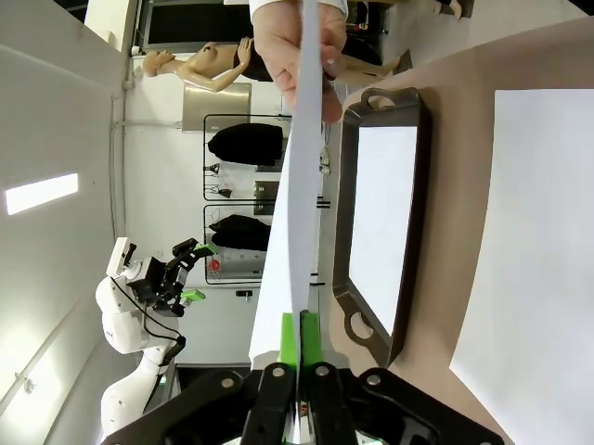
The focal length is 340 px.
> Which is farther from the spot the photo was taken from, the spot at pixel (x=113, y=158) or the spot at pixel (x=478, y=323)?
the spot at pixel (x=113, y=158)
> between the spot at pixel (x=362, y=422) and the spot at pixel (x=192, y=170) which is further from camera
the spot at pixel (x=192, y=170)
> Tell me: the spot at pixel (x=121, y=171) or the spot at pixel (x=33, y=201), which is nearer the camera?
the spot at pixel (x=33, y=201)
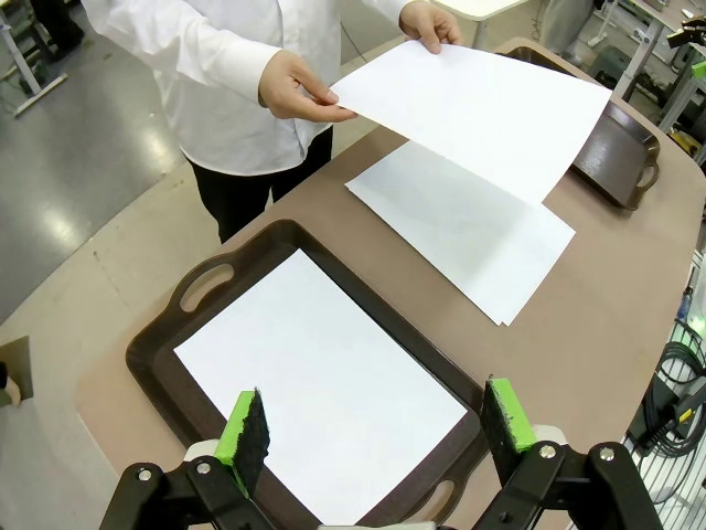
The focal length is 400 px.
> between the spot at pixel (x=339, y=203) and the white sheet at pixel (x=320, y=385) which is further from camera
the spot at pixel (x=339, y=203)
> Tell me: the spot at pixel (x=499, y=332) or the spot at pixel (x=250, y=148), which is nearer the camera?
the spot at pixel (x=499, y=332)
